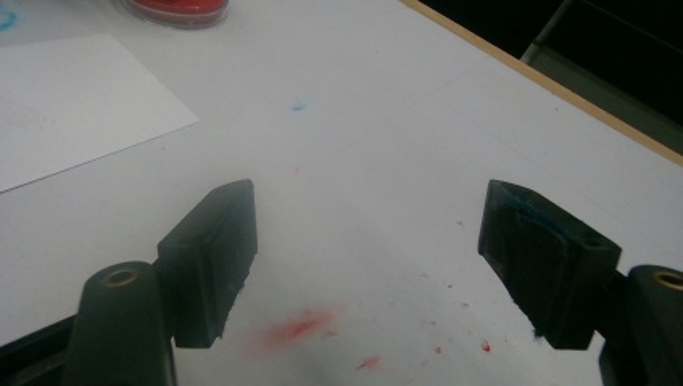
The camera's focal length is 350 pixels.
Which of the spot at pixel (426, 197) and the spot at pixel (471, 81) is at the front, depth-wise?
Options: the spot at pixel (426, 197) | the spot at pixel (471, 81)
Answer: the spot at pixel (426, 197)
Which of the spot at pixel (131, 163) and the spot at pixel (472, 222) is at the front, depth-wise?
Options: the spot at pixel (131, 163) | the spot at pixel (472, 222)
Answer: the spot at pixel (131, 163)
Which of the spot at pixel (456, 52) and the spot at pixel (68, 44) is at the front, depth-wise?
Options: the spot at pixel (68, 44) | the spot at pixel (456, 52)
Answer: the spot at pixel (68, 44)
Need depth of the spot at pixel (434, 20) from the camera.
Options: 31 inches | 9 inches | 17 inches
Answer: 17 inches
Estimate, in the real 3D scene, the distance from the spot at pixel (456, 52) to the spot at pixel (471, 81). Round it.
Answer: 2 inches
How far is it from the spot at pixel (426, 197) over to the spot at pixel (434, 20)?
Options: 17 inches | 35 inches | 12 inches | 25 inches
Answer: 12 inches
